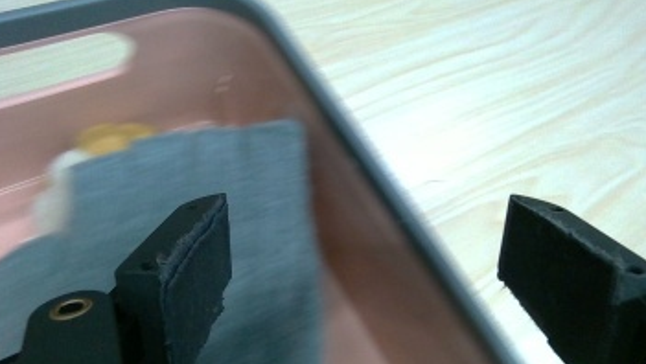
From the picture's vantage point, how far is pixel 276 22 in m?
0.180

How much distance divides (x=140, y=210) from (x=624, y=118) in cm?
34.9

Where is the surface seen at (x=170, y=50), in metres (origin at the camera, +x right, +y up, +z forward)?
(-0.075, 0.065, 0.199)

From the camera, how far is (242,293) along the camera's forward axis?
0.178 metres

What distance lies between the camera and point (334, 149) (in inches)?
6.57

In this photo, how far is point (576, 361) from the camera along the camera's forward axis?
0.075 metres

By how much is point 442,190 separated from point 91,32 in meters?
0.200

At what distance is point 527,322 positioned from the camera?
217mm

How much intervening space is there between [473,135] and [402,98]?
55 mm

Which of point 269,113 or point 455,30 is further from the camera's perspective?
point 455,30

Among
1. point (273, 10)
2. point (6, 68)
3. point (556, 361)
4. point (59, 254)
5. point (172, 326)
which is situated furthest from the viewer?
point (273, 10)

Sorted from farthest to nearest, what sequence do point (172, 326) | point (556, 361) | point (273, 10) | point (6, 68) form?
point (273, 10), point (6, 68), point (556, 361), point (172, 326)

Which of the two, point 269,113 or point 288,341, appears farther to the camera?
point 269,113

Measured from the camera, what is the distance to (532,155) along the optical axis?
0.273 meters

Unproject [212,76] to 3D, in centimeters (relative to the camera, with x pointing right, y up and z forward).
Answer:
(-6.0, 5.7, 22.0)

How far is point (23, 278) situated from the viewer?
186 mm

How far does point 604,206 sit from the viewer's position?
263 millimetres

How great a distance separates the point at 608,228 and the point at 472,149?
102mm

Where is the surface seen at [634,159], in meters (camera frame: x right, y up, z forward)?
(0.230, 0.017, 0.288)

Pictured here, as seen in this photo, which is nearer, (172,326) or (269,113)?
(172,326)

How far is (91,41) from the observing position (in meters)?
0.259

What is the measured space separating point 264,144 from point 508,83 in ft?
0.695

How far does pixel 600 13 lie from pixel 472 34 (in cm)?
14.9
